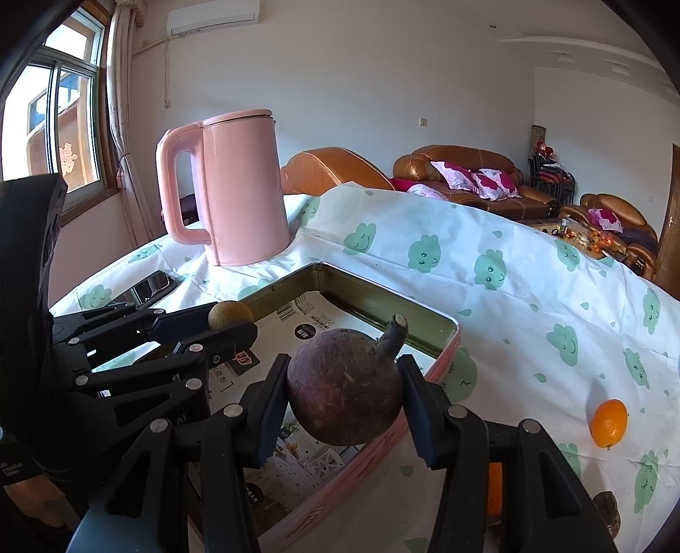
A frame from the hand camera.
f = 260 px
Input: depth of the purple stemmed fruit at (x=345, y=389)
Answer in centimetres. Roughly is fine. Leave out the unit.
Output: 8
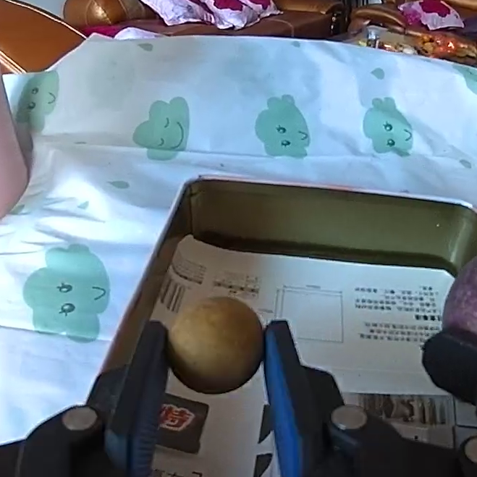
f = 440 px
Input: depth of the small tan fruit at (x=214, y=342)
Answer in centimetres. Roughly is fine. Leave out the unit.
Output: 11
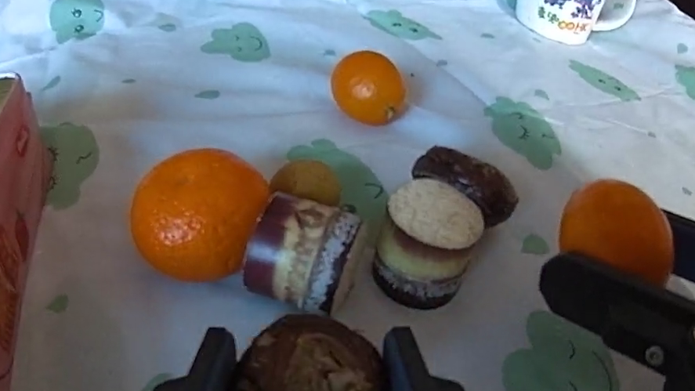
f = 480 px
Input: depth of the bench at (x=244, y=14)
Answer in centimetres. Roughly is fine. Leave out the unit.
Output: 33
